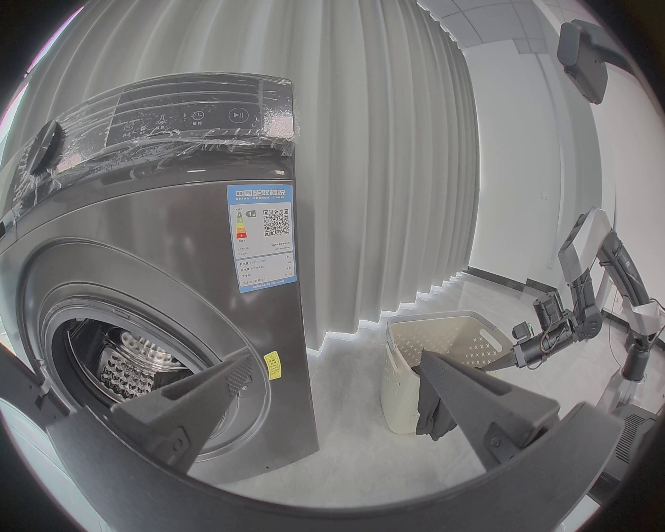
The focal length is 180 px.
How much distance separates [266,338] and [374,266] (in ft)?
2.603

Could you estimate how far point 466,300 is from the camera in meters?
1.281

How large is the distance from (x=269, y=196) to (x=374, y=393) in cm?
77.0

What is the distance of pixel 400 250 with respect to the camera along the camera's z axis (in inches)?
40.27

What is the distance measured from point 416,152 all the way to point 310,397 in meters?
1.208

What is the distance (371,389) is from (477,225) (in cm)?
208.2

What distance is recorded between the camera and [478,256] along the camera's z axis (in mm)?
1762

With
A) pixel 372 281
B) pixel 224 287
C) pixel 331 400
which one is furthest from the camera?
pixel 372 281

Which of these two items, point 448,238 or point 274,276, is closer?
point 274,276

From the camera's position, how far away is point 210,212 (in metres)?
0.142

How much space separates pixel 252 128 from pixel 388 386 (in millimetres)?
681

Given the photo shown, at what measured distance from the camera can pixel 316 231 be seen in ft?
2.166

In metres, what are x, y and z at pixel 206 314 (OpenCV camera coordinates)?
(-0.136, 0.052, 0.167)

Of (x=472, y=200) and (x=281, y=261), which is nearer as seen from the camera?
(x=281, y=261)

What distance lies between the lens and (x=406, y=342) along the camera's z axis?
0.585 metres

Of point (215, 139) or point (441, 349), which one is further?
point (441, 349)

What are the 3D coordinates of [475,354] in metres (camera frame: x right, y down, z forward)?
(0.523, 0.324, 0.511)

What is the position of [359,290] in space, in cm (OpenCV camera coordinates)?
(13.2, 12.0, 87.8)

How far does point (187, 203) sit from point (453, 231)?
176.1 cm

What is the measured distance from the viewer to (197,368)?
175 millimetres

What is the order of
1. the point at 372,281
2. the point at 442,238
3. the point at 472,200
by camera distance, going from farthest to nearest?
the point at 472,200 → the point at 442,238 → the point at 372,281

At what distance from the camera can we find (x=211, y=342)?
7.09 inches

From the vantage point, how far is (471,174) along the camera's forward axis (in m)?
1.358
